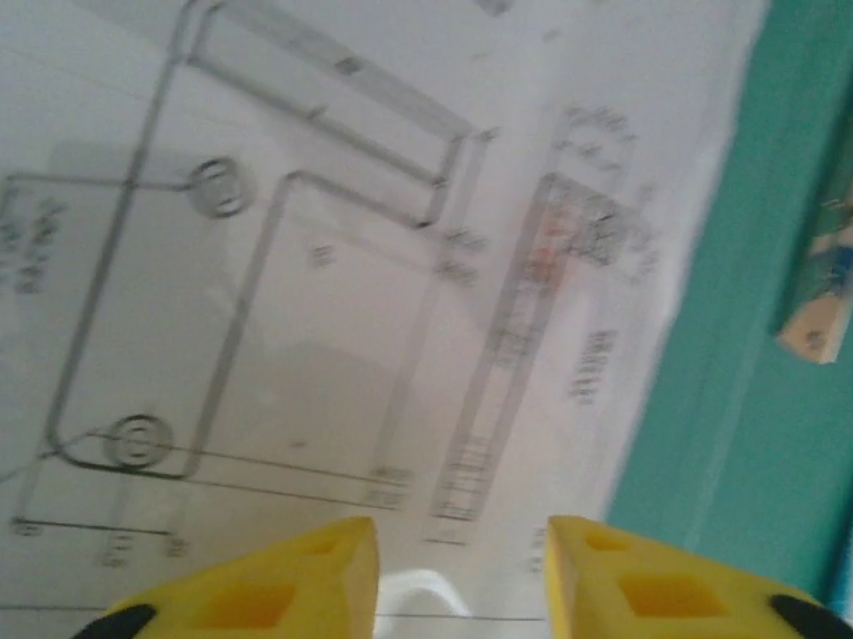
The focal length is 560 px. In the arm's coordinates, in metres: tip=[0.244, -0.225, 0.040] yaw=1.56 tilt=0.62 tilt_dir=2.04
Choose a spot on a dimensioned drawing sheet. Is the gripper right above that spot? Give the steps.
Dimensioned drawing sheet: at (343, 257)
Spot straight below the gripper: (409, 501)
Error right in the image ≈ -0.012 m
Error up in the image ≈ 0.048 m
Image right, in the arm's axes = (cos(yaw), sin(yaw)) = (cos(1.56), sin(1.56)) = (0.011, 1.000)
Image up, in the arm's axes = (-sin(yaw), cos(yaw)) = (-1.000, 0.011)
Move = error right × image right + error up × image up = -0.012 × (0.011, 1.000) + 0.048 × (-1.000, 0.011) = (-0.048, -0.011) m
Goal = tip + move = (0.244, -0.225) + (-0.048, -0.011) = (0.196, -0.236) m
Distance to move = √((-0.048)² + (-0.011)²) = 0.049 m
Lined up (within 0.02 m)? 0.049 ≥ 0.02, so no
